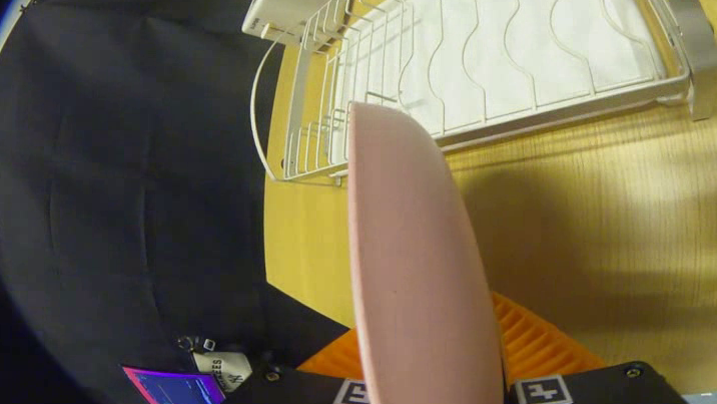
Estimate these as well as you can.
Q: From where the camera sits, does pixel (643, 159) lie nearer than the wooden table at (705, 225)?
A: No.
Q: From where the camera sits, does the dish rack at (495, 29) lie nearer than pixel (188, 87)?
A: Yes.
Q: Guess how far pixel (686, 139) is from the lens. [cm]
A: 11.7 cm.
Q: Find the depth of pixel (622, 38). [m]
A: 0.141 m.
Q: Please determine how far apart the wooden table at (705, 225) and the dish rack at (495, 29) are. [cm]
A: 24.9 cm.
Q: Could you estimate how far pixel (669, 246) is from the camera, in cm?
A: 13.0 cm.
